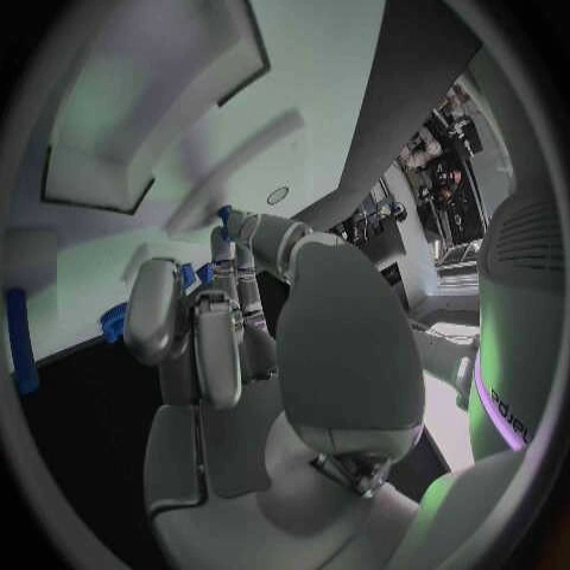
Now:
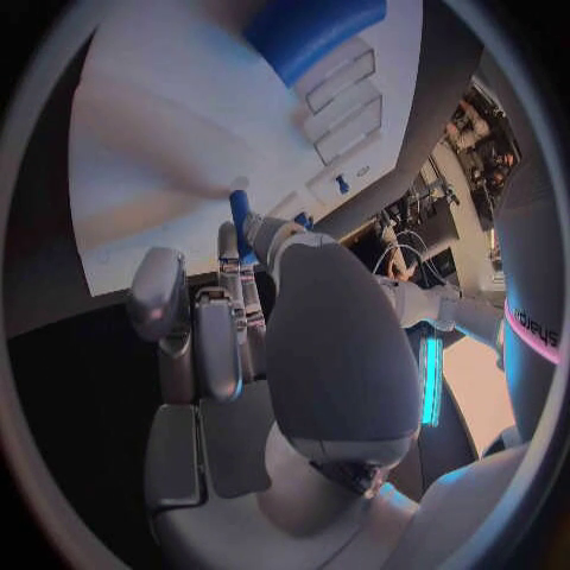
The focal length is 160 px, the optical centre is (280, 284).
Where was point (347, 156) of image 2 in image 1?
[225, 171]
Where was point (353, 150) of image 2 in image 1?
[237, 157]
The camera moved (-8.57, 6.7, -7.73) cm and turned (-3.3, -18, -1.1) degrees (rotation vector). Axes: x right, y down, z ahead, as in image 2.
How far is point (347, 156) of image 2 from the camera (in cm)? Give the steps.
In image 1: (225, 171)
Lens distortion: too large to triangulate
Depth ≈ 16.1 cm
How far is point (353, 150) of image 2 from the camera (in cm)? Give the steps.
In image 1: (237, 157)
Lens distortion: too large to triangulate
Depth ≈ 15.5 cm
